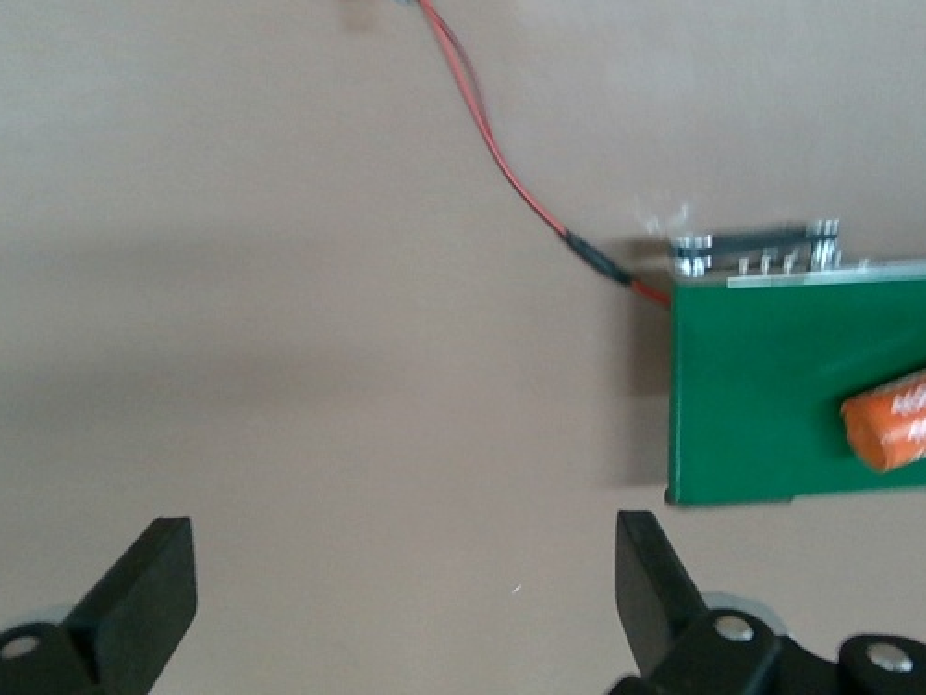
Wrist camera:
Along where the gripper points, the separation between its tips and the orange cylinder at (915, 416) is 10.4 inches.
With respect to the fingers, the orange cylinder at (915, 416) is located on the right.
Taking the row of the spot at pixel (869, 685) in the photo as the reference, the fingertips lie above it.
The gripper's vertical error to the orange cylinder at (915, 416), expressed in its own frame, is 2.2 inches down.
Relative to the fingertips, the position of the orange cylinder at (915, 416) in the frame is higher.
